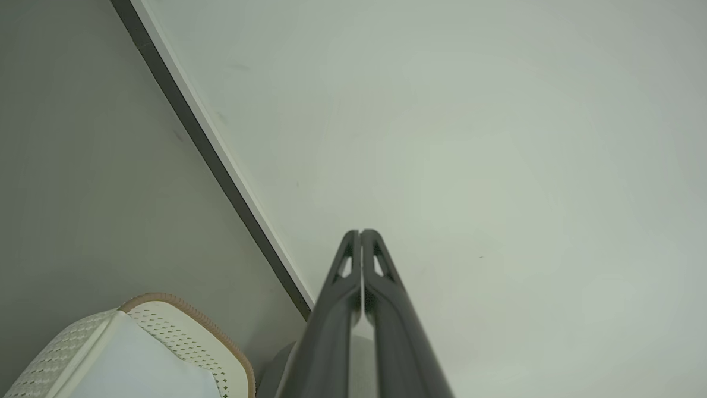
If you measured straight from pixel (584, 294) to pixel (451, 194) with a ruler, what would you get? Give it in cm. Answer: ~52.0 cm.
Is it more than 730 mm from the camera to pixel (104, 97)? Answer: No.
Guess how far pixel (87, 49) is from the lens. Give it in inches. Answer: ~20.0 in.
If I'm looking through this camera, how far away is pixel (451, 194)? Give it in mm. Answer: ~695 mm.
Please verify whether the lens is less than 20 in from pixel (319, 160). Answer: No.
